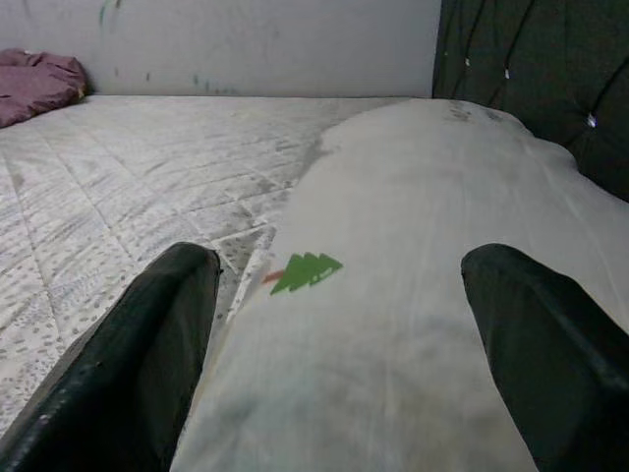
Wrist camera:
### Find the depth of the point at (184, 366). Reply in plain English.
Looking through the camera, the point at (184, 366) is about 78 millimetres away.

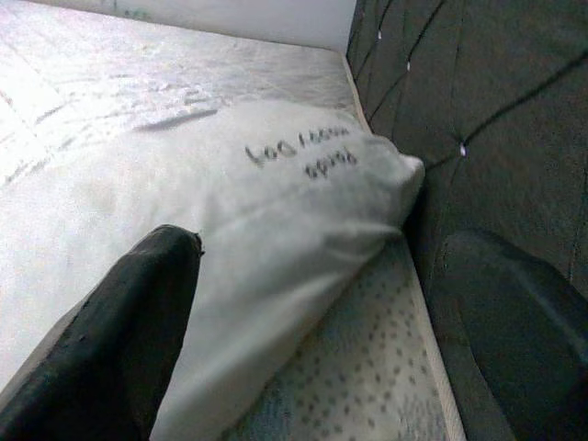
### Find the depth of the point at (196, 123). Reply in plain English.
Looking through the camera, the point at (196, 123) is about 440 millimetres away.

